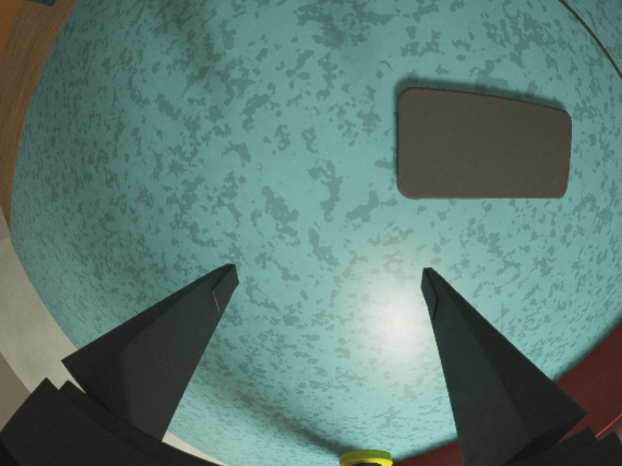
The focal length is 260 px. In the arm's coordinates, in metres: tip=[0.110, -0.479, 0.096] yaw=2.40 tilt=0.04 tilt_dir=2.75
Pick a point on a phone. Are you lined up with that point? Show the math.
Phone: pixel (480, 146)
Where the gripper would land: (335, 220)
Gap right in the image ≈ 0.100 m
Gap up in the image ≈ 0.055 m
Image right, in the arm's axes = (cos(yaw), sin(yaw)) = (cos(2.40), sin(2.40)) = (-0.737, 0.675)
Image up, in the arm's axes = (-sin(yaw), cos(yaw)) = (-0.675, -0.737)
Move = gap right · image right + gap up · image up = 0.100 · (-0.737, 0.675) + 0.055 · (-0.675, -0.737) = (-0.111, 0.027) m
Target = tip + move = (0.110, -0.479) + (-0.111, 0.027) = (-0.001, -0.452) m
Distance to move = √((-0.111)² + 0.027²) = 0.114 m
Lined up (within 0.02 m)? 0.114 ≥ 0.02, so no
